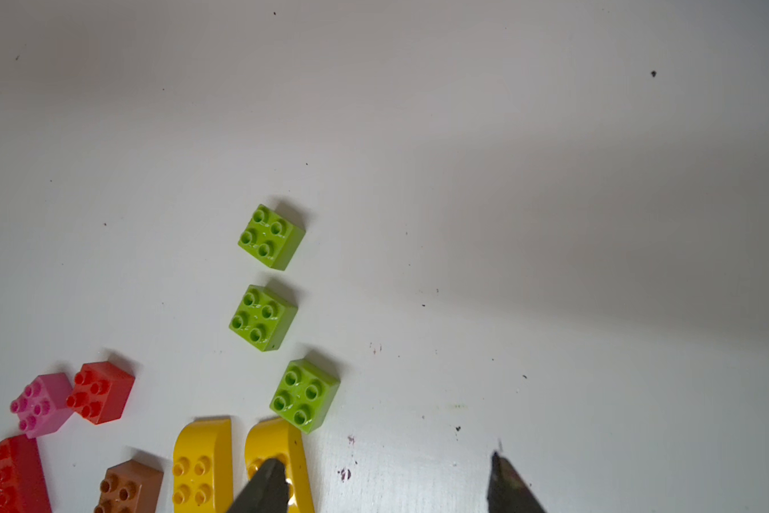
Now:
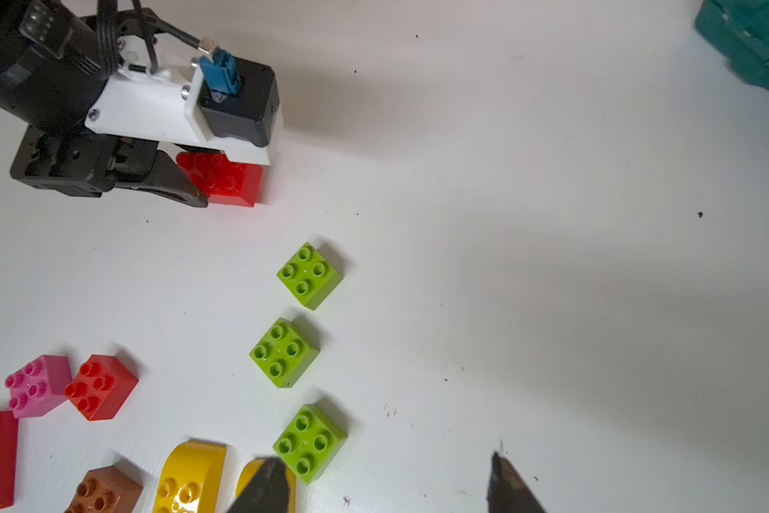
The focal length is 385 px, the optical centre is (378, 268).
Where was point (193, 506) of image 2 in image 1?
[209, 477]
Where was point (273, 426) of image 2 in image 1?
[266, 388]
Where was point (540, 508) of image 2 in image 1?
on the gripper
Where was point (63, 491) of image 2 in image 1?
[91, 492]
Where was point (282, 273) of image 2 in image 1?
[242, 241]
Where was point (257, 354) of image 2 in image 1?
[235, 324]
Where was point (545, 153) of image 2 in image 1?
[486, 47]
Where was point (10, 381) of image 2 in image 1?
[14, 407]
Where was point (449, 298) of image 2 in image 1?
[413, 224]
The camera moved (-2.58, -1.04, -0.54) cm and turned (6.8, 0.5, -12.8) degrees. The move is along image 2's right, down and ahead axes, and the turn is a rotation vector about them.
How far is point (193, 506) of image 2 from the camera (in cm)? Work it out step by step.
In image 1: (209, 477)
Lens distortion: small, but non-square pixels can throw off triangulation
Estimated depth: about 24.3 cm
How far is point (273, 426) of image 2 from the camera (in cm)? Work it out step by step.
In image 1: (266, 388)
Lens distortion: small, but non-square pixels can throw off triangulation
Estimated depth: about 26.1 cm
